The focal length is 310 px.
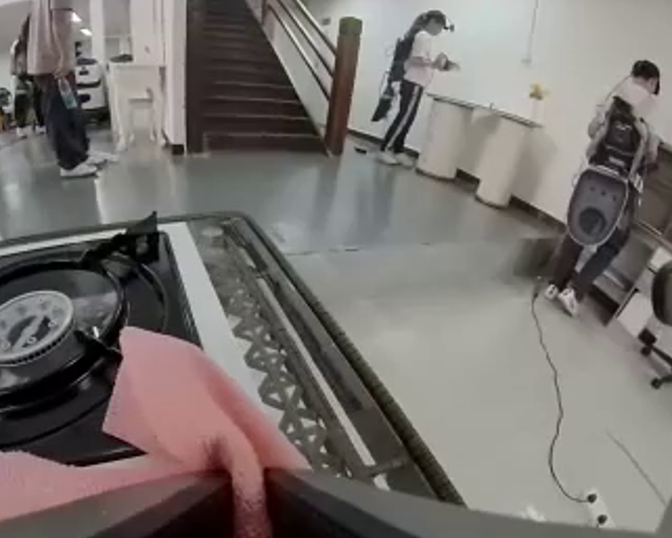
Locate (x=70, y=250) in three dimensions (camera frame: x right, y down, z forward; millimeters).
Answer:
(-216, -23, 202)

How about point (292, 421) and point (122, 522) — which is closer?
point (122, 522)

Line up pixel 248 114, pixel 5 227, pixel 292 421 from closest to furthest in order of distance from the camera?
1. pixel 292 421
2. pixel 5 227
3. pixel 248 114

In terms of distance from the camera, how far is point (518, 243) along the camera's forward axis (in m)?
2.140

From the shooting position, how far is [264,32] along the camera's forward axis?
3720 mm

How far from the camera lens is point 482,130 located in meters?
2.955

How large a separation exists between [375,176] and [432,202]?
518mm

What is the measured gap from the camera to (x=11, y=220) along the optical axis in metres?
1.159

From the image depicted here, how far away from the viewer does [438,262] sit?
174.3 cm

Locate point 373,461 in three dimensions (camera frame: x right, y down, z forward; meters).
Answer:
(0.035, 0.144, 0.218)

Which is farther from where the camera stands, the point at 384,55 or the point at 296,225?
the point at 384,55

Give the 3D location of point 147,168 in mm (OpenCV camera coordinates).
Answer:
(-1343, -795, 2025)

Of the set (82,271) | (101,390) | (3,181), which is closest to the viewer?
(101,390)

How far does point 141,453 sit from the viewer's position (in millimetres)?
103

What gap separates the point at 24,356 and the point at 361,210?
1880 millimetres

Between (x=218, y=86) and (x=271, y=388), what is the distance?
3422mm

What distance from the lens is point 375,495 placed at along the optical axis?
7.6 cm

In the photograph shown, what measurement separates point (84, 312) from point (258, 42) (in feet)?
14.763

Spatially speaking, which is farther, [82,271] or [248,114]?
[248,114]

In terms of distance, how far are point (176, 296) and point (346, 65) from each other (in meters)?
3.116

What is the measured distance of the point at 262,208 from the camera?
1.695m

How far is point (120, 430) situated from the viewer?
10.1cm

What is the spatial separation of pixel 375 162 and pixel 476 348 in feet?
7.105
